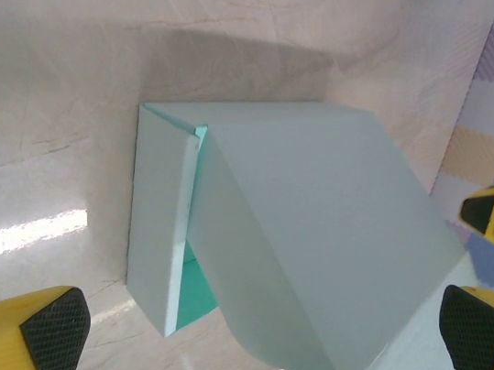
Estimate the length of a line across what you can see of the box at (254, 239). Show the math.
Physical size ≈ 18.4 cm
Edges: (130, 230), (467, 256)
Apparent size = √((467 - 130)² + (256 - 230)²) = 338 px
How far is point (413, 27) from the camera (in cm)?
33.2
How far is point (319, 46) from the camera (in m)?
0.237
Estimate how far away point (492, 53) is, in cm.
58.8
